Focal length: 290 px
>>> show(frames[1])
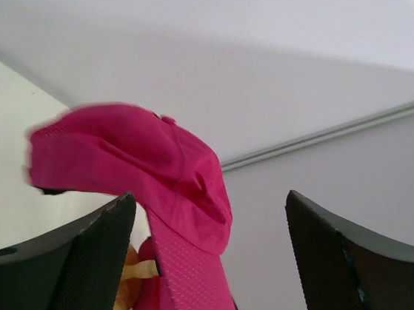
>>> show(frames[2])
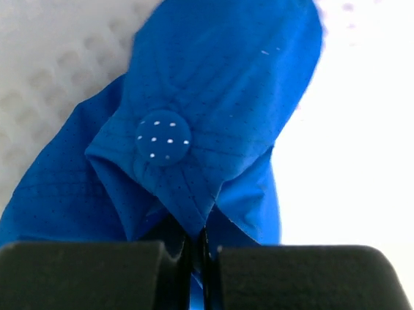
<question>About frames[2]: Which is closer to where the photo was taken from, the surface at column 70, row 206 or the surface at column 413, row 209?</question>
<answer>the surface at column 70, row 206</answer>
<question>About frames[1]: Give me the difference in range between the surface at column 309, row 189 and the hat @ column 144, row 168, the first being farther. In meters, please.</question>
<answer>about 0.651 m</answer>
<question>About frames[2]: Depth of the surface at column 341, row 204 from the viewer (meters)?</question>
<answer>about 0.277 m</answer>
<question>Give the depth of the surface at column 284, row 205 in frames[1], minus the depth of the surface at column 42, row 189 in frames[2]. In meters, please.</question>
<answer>0.760 m</answer>
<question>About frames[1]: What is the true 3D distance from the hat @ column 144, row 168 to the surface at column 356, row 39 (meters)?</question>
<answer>about 0.565 m</answer>
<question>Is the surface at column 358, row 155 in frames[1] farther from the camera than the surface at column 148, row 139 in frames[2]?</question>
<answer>yes</answer>
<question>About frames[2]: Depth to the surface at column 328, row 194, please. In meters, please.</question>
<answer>about 0.270 m</answer>
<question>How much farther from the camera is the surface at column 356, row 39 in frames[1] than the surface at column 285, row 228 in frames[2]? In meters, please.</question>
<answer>0.301 m</answer>
